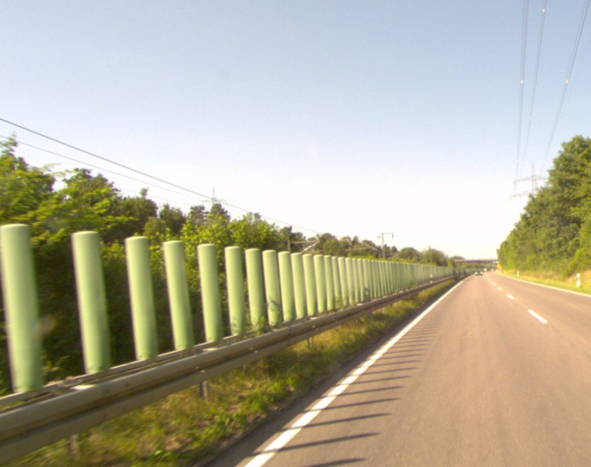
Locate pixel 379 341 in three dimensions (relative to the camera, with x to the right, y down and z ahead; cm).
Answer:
(203, 257, 1236)

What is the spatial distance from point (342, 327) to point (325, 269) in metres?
1.40

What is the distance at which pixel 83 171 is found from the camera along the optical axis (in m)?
66.2

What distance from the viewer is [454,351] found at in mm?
9870

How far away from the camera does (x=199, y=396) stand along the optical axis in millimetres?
5904

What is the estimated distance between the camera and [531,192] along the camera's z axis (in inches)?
2800

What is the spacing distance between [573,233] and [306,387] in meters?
46.2

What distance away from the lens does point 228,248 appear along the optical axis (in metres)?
13.8

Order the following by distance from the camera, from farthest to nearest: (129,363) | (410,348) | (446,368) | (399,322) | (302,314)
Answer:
(399,322) > (410,348) > (302,314) > (446,368) > (129,363)

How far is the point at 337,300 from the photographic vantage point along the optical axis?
12559mm

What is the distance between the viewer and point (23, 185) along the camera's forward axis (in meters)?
8.44

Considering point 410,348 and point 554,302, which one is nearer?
point 410,348

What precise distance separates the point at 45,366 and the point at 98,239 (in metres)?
1.87

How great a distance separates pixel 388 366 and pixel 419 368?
65 centimetres

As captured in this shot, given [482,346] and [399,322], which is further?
[399,322]

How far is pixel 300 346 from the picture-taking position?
8774 millimetres

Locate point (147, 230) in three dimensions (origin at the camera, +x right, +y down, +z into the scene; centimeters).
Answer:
(-1562, -13, 6999)

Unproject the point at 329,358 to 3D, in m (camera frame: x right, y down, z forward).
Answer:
(0.68, 2.28, 9.68)

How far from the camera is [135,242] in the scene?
36.5ft

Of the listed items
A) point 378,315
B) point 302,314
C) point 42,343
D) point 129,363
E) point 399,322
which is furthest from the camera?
point 378,315

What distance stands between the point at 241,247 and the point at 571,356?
8804 millimetres

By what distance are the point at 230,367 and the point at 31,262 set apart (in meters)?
3.30

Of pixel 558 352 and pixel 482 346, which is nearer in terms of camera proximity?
pixel 558 352
